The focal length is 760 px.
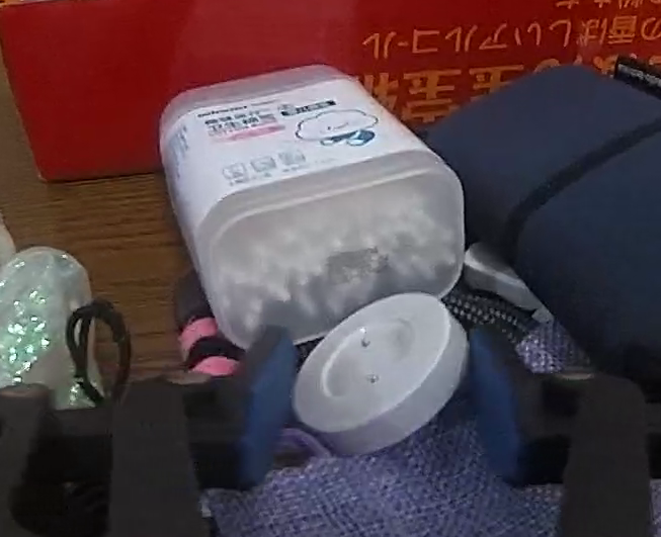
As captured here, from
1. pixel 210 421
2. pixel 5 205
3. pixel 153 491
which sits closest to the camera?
pixel 153 491

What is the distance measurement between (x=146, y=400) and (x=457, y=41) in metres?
0.183

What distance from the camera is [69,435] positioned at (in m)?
0.092

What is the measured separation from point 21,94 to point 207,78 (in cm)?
6.4

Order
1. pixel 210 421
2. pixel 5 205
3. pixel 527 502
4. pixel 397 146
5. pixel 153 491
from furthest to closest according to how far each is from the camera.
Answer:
pixel 5 205 > pixel 397 146 > pixel 527 502 > pixel 210 421 > pixel 153 491

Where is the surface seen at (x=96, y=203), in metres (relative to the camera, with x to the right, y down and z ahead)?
(-0.081, -0.021, 0.253)

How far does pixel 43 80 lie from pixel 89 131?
0.026m

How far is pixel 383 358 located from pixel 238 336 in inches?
1.42

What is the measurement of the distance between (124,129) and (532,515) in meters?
0.182

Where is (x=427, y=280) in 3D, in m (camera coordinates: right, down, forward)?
(0.024, 0.003, 0.188)

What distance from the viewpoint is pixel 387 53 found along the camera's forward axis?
0.784 feet

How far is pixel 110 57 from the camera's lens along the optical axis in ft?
0.748

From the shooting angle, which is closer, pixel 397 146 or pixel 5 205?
pixel 397 146

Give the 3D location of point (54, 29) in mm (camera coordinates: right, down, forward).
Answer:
(-88, -72, 218)

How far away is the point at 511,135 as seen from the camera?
20.8 cm

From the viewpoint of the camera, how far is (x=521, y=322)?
0.180 metres

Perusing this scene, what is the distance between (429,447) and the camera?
15.1cm

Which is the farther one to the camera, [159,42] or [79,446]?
[159,42]

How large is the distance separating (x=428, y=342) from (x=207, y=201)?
0.059 meters

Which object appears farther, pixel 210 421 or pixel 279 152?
pixel 279 152

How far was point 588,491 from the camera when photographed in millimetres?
74

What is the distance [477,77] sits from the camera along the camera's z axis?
9.81 inches

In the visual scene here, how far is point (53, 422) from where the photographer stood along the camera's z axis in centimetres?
9.3
